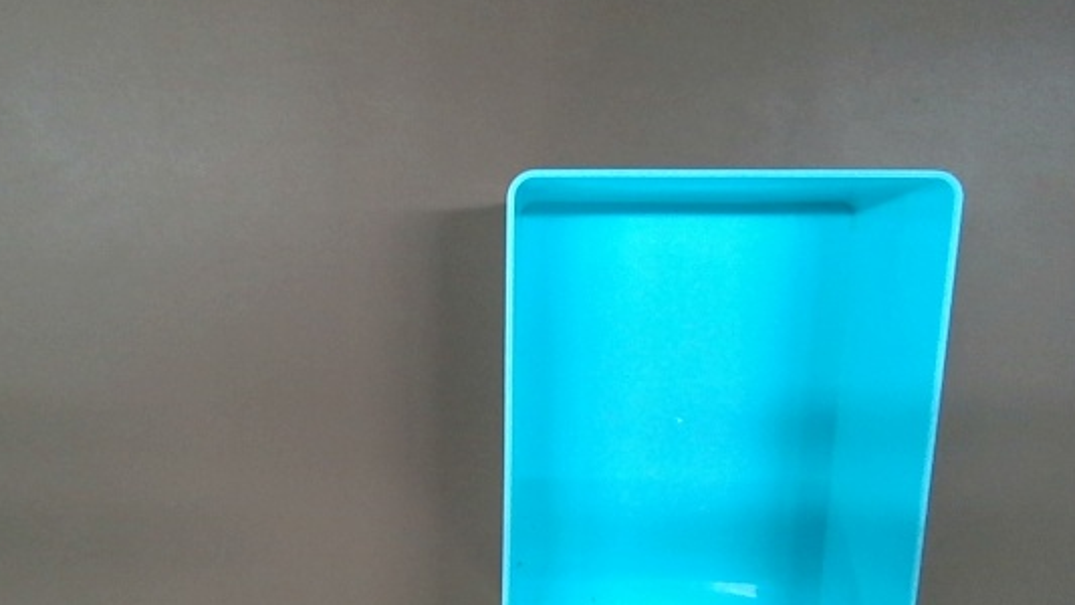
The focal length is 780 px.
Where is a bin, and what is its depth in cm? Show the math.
Location: (886, 430)
Endpoints: (506, 438), (933, 447)
Span in pixels = √((933 - 506)² + (447 - 438)²) = 427 px
Physical span ≈ 23.4 cm
Distance from the camera = focal length × physical span / span in pixels = 780 × 23.4 / 427 = 42.7 cm
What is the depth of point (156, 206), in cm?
48.1
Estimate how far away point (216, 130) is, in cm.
47.0
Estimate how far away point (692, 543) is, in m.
0.509
